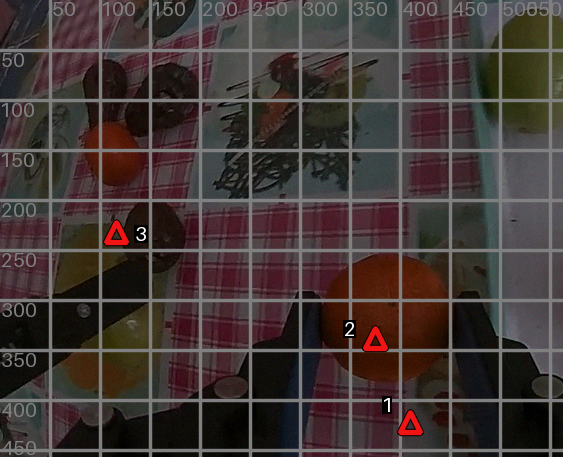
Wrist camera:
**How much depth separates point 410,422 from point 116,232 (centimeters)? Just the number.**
10.6

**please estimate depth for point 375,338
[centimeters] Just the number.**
10.4

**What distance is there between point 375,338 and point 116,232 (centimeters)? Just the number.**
20.5

